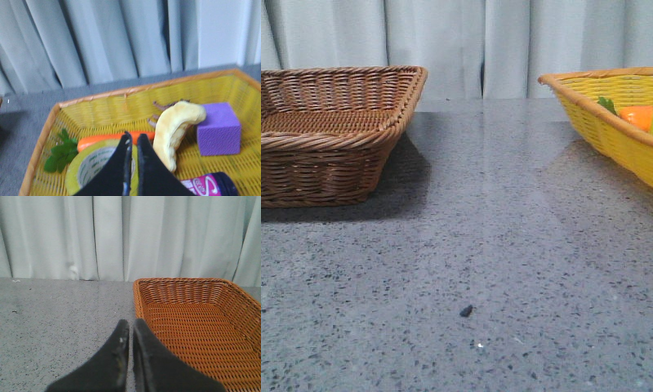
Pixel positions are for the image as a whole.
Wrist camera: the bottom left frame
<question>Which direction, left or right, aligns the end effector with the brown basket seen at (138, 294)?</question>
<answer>Right.</answer>
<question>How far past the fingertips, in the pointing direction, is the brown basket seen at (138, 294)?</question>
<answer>11.1 inches.</answer>
